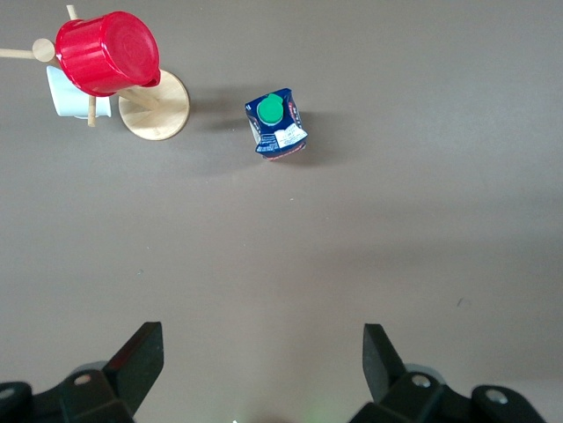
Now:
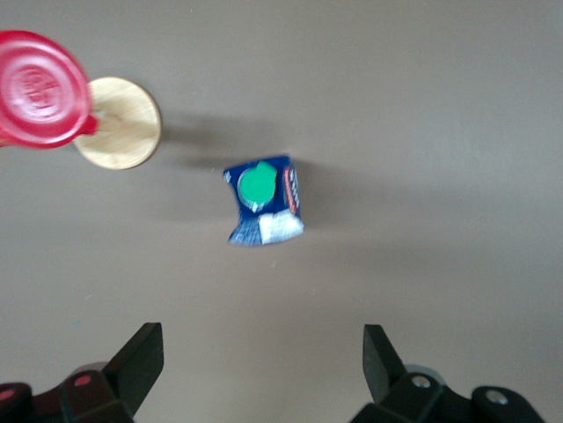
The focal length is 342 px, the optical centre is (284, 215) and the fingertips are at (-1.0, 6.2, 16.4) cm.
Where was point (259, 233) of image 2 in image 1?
[276, 143]
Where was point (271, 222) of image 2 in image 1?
[283, 135]
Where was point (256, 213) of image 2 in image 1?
[272, 129]
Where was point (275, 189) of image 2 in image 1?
[283, 110]
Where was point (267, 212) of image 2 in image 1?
[279, 129]
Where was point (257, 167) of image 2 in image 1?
[268, 97]
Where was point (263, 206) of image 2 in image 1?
[276, 124]
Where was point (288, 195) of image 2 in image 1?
[292, 113]
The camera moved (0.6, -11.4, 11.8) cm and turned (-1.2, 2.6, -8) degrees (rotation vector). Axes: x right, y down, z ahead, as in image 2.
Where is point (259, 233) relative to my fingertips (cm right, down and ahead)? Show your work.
Same point in image 1: (276, 143)
Lens distortion: small
Without the rotation = (276, 143) rotated by (1.2, -2.6, 8) degrees = (271, 134)
Parallax in y = 134 - 233 = -99 px
Pixels from centre = 134 - 215 = -81 px
Depth = (focal length * move down - pixels from centre * move ahead) / parallax = (342 * (-11.4) - (-81) * 11.8) / (-99) = (-3898.8 - (-955.8)) / (-99) = -2943 / (-99) = 29.7 cm
Right of the camera = (x - centre x) * depth / focal length = (259 - 284) * 29.7 / 342 = -2.2 cm
Down from the camera = (y - centre y) * depth / focal length = (233 - 215) * 29.7 / 342 = 1.6 cm
Offset = (right, down, depth) - fingertips = (-2.2, 1.6, 29.7) - (-1.0, 6.2, 16.4) = (-1.2, -4.6, 13.3) cm
Between the fingers? no
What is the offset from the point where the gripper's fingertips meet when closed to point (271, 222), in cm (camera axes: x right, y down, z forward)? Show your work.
Same point in image 1: (283, 135)
Lens distortion: small
Without the rotation = (283, 135) rotated by (1.2, -2.6, 8) degrees = (279, 127)
Parallax in y = 127 - 222 = -95 px
Pixels from centre = 127 - 215 = -88 px
Depth = (focal length * move down - pixels from centre * move ahead) / parallax = (342 * (-11.4) - (-88) * 11.8) / (-95) = (-3898.8 - (-1038.4)) / (-95) = -2860.4 / (-95) = 30.1 cm
Right of the camera = (x - centre x) * depth / focal length = (271 - 284) * 30.1 / 342 = -1.1 cm
Down from the camera = (y - centre y) * depth / focal length = (222 - 215) * 30.1 / 342 = 0.6 cm
Offset = (right, down, depth) - fingertips = (-1.1, 0.6, 30.1) - (-1.0, 6.2, 16.4) = (-0.1, -5.6, 13.7) cm
Between the fingers? no
